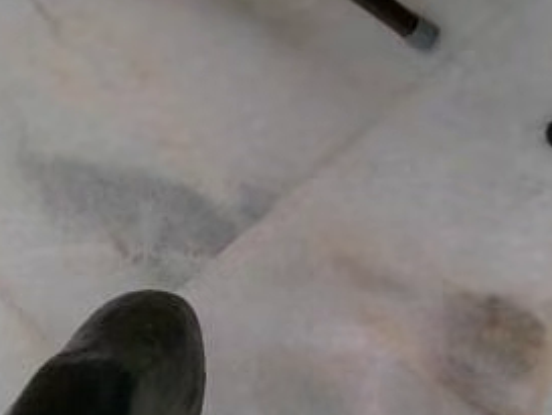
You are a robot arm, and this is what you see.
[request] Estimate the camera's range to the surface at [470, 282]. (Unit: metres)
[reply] 0.673 m
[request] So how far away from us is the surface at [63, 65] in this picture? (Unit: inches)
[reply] 28.9 in
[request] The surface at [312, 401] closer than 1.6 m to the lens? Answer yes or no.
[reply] yes
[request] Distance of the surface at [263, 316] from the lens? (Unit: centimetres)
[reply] 67.7 cm
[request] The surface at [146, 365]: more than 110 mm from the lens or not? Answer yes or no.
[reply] no
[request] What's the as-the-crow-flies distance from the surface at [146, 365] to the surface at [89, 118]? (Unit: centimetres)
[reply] 67.0 cm
